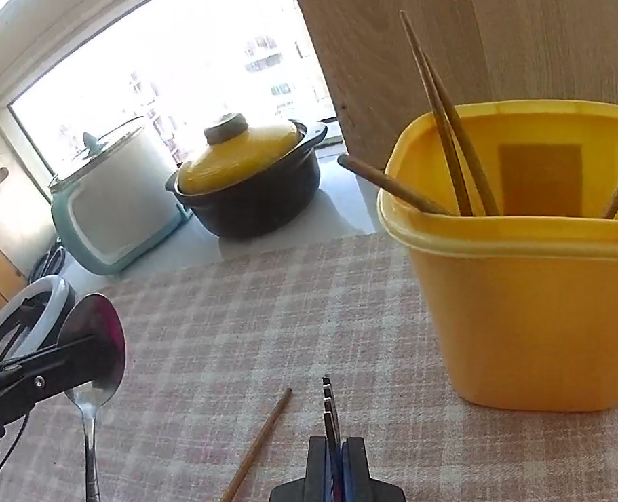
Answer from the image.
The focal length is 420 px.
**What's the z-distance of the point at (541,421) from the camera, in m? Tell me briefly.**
About 0.195 meters from the camera.

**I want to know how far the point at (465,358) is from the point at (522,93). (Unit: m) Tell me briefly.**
Approximately 0.334 meters.

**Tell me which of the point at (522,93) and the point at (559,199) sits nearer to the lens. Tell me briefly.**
Should be the point at (559,199).

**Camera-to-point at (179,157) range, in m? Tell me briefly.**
It's about 0.681 meters away.

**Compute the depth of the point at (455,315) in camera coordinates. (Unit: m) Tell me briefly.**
Roughly 0.170 meters.

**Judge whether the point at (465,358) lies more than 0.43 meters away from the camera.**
no

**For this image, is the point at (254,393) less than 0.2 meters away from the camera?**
no

